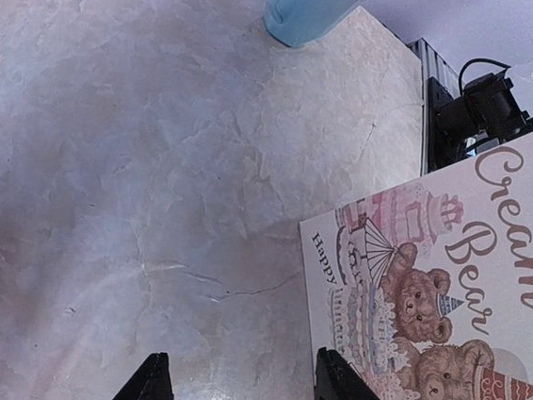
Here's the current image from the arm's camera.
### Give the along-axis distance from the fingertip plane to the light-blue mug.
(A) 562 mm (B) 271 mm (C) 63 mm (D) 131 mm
B

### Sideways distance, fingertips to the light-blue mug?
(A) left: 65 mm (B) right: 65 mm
B

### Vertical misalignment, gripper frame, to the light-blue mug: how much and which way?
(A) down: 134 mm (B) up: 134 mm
B

